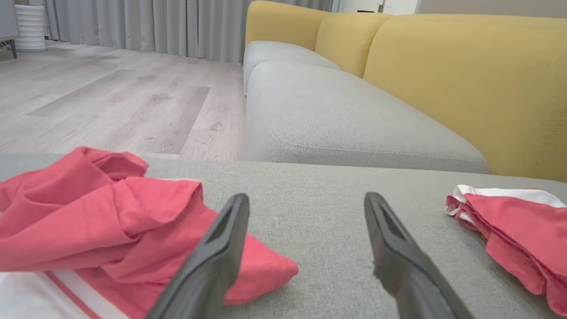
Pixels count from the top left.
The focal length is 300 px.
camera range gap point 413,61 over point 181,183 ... 92.3cm
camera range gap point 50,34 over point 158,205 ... 296.5cm
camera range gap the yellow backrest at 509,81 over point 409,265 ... 63.3cm
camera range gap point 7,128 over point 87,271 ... 105.1cm
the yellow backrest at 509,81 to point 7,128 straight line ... 176.8cm
